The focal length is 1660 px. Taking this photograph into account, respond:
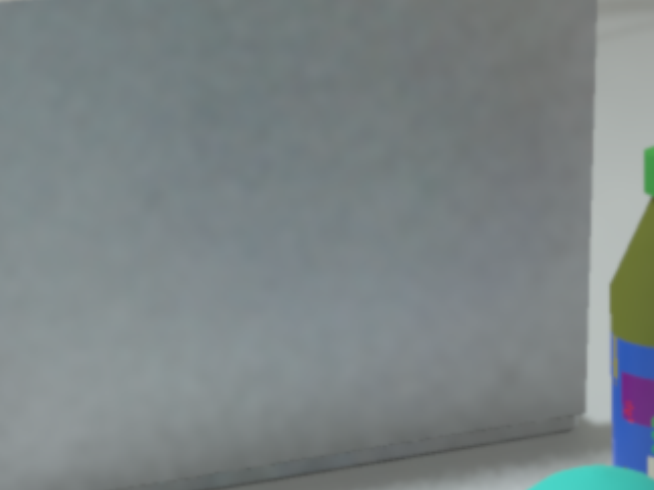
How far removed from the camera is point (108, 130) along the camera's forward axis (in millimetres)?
611

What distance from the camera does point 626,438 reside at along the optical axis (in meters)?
0.546

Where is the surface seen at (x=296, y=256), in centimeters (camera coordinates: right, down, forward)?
(-1.2, 0.4, 64.9)

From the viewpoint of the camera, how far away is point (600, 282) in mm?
961

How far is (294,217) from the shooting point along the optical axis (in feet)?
2.112

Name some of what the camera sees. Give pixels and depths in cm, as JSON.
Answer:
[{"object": "laptop", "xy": [175, 231], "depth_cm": 63.1}]

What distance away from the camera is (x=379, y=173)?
0.649 metres

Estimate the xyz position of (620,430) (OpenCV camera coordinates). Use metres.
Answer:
(0.097, 0.061, 0.549)

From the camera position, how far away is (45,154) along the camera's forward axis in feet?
1.989

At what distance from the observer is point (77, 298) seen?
0.627m

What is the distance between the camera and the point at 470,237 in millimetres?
670
